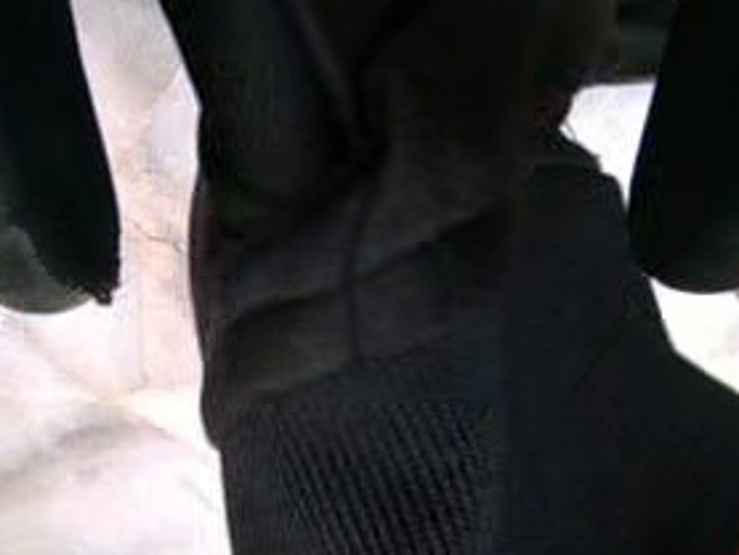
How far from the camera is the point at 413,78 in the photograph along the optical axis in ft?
0.32

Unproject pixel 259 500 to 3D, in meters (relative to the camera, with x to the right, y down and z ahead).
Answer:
(-0.010, 0.020, 0.094)

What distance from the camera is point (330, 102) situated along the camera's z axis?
96mm

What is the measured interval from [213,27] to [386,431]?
40mm

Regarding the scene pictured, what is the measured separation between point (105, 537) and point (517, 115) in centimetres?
113.5

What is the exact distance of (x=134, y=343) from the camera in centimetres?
102.2

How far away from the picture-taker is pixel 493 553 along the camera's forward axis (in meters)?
0.09

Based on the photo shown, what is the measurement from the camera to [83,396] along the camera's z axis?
3.452 feet

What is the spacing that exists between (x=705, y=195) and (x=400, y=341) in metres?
0.03

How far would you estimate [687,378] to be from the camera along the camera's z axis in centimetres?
11.2

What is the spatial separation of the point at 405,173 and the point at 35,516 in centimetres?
113.9

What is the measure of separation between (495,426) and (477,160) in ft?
0.08

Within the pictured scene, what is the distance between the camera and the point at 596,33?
105mm

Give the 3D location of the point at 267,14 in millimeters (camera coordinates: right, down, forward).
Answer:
(-9, -23, 97)

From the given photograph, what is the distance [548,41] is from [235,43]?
1.10 inches

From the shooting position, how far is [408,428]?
0.306 feet

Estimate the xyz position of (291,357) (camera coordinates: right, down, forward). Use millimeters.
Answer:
(-7, 7, 96)

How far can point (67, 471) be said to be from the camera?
1101mm
